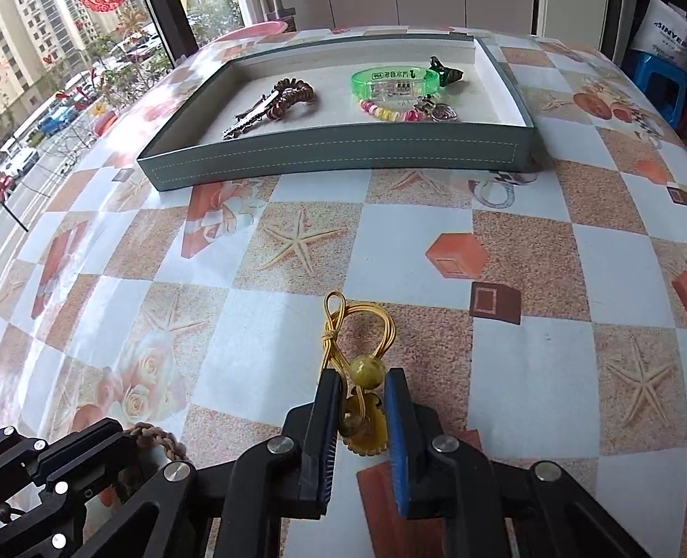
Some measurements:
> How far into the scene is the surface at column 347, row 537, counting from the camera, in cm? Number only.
10.4
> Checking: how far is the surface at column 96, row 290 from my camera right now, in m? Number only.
0.204
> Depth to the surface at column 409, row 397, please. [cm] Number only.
9.8
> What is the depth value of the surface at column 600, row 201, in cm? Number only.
17.2
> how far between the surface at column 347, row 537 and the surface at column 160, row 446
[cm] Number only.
9.9
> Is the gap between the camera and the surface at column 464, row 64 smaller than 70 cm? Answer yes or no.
yes
